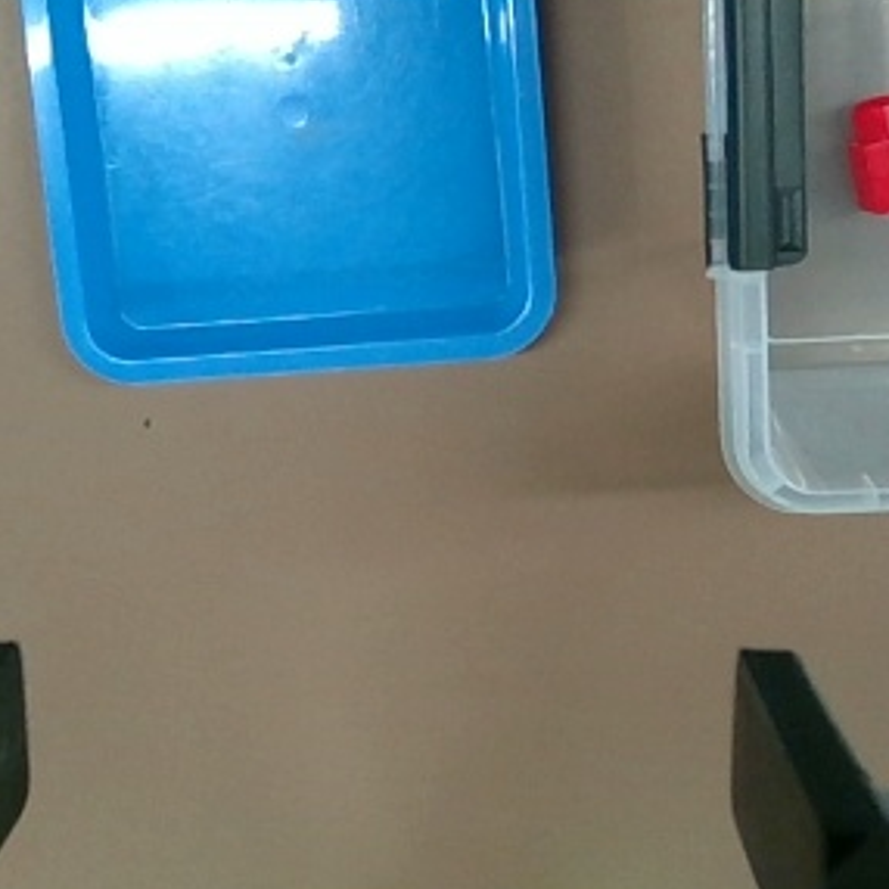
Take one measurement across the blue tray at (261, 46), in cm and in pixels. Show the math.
Physical size ≈ 26.0 cm
Edges: (31, 66), (533, 24)
Size in the image = √((533 - 31)² + (66 - 24)²) = 504 px
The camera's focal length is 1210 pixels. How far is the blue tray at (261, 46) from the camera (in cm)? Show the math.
Depth = focal length × physical size / size in the image = 1210 × 26.0 / 504 = 62.4 cm
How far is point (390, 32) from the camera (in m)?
0.64
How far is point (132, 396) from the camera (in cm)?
67.4
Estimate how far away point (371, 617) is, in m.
0.69
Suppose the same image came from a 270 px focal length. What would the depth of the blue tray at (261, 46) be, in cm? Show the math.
Depth = focal length × physical size / size in the image = 270 × 26.0 / 504 = 13.9 cm
